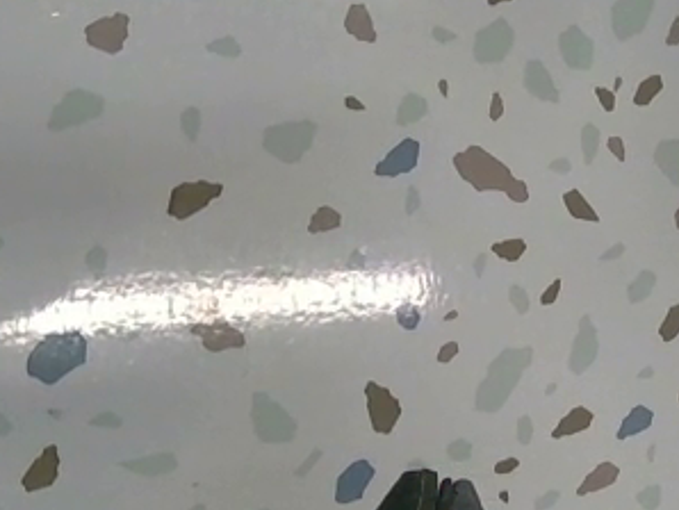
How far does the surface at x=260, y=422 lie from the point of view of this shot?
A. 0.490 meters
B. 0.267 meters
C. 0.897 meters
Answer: B.
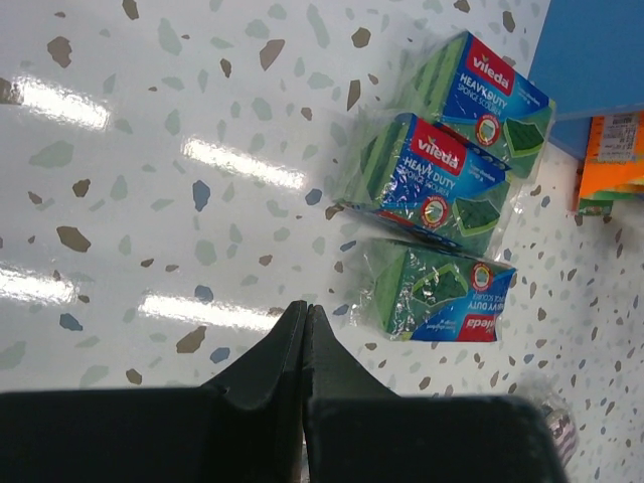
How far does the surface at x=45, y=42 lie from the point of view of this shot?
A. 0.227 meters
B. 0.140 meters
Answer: A.
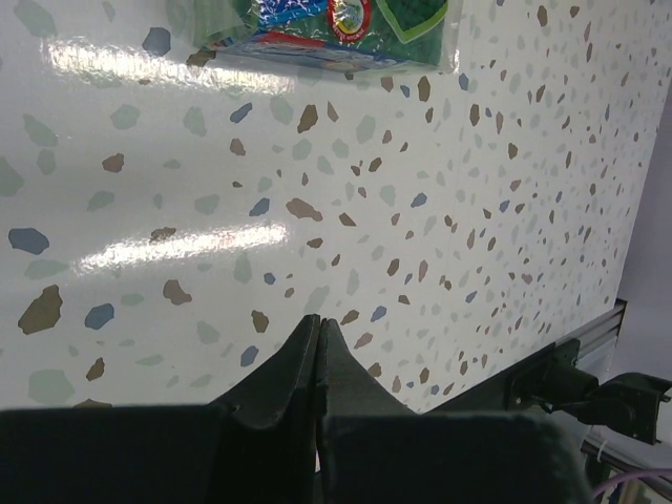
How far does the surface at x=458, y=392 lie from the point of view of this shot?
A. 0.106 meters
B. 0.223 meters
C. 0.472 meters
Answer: C.
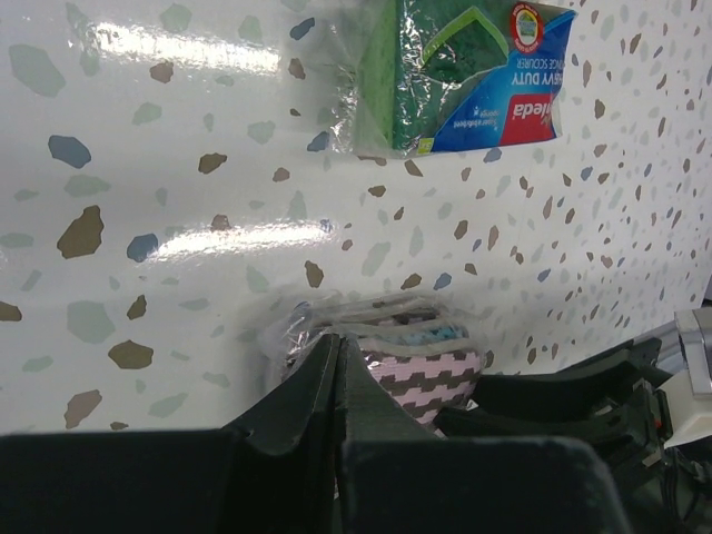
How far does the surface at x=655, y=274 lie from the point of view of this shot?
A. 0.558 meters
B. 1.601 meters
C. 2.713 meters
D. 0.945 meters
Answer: A.
